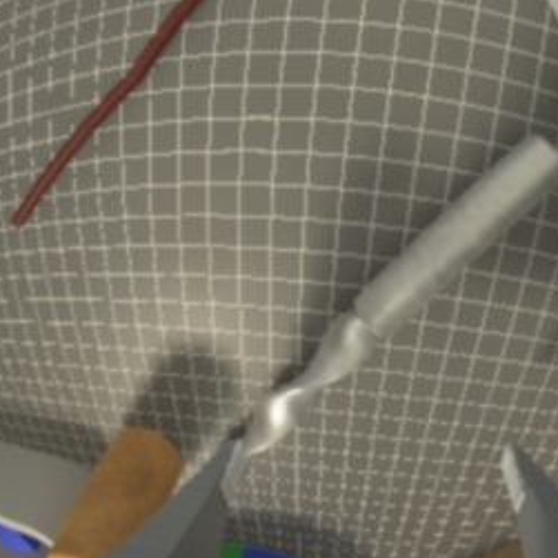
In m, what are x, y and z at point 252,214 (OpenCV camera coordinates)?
(-0.007, -0.016, 0.107)

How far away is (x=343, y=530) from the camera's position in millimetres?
141

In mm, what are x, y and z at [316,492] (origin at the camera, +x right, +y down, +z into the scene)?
(12, 74, 136)

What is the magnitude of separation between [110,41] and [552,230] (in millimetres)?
122

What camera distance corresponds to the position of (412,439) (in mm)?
120

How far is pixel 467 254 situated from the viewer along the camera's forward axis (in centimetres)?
8.6

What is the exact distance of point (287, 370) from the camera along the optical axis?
0.394ft

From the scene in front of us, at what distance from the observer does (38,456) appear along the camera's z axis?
0.156 meters

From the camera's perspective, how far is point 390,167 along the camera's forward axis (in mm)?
96

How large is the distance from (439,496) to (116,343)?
0.398 feet

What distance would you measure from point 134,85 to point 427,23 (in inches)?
2.67

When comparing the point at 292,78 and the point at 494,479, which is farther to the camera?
the point at 494,479

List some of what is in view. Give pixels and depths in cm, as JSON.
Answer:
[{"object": "cylinder", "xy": [116, 501], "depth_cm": 10.8}, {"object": "tray", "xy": [5, 496], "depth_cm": 13.4}]

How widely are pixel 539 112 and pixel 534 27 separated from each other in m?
0.021

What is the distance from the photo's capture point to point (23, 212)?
0.373ft

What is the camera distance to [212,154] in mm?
103
